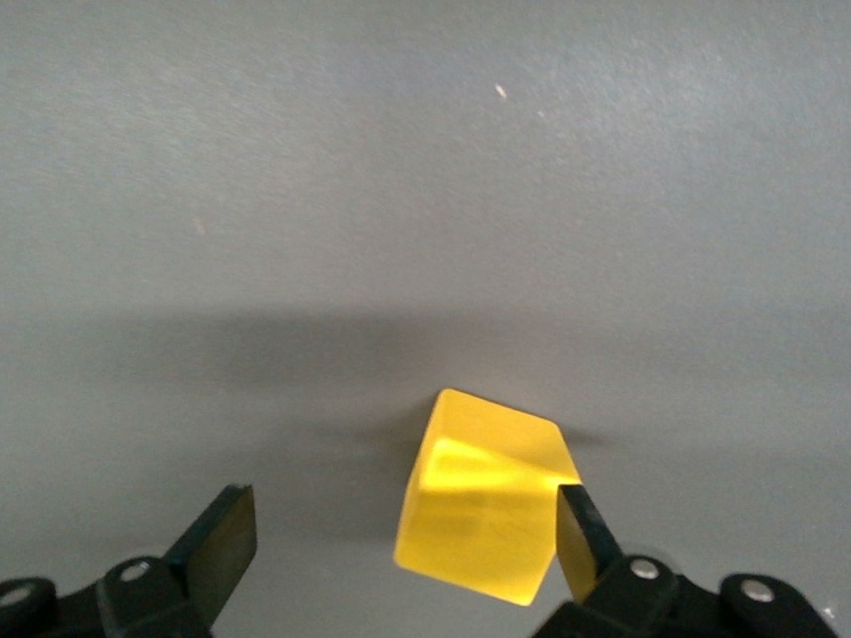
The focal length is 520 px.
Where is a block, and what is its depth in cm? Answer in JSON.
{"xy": [484, 512], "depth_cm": 16.3}
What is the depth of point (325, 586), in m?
0.229
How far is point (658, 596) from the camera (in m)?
0.095
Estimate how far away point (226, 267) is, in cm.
20.4
